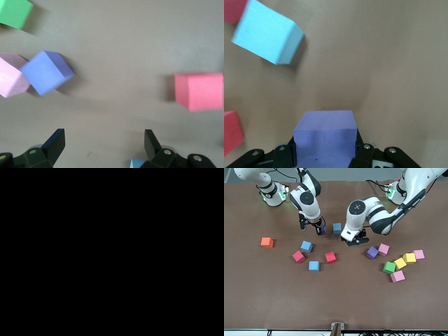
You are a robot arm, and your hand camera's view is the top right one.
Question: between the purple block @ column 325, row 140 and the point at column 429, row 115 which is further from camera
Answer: Looks like the point at column 429, row 115.

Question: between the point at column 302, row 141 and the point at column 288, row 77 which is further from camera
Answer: Looks like the point at column 288, row 77.

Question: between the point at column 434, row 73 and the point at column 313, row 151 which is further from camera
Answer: Looks like the point at column 434, row 73.

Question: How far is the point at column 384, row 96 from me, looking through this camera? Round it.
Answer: Looks like 25 centimeters.

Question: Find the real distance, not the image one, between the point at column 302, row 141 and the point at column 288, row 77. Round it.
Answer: Around 14 centimeters.

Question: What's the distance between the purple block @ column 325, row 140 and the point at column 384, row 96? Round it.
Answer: approx 16 centimeters

